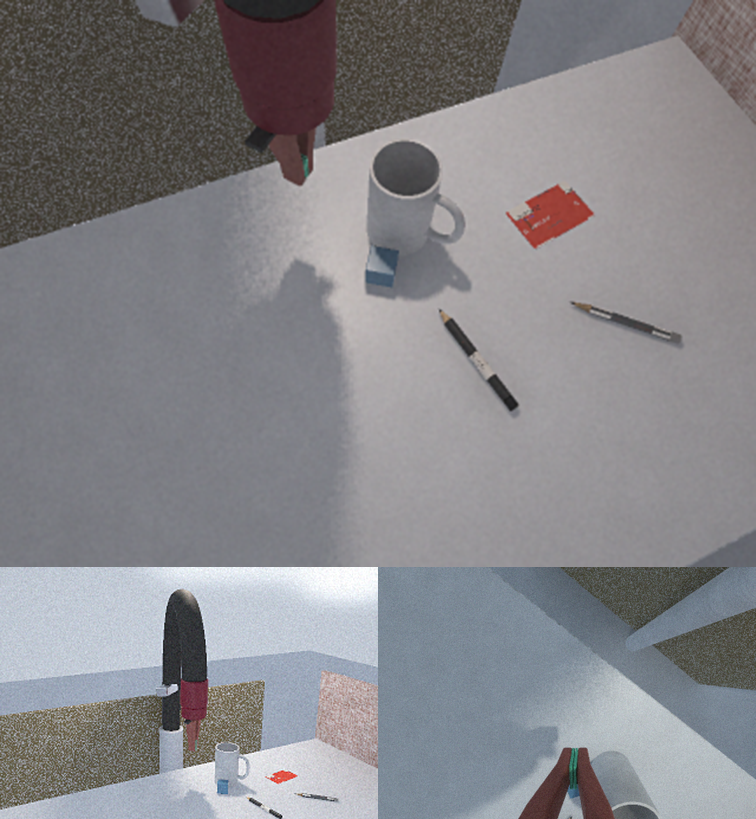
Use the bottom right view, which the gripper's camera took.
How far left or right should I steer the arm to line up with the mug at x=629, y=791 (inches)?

right 2.2 inches

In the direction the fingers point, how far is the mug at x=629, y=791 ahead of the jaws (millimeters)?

about 15 millimeters

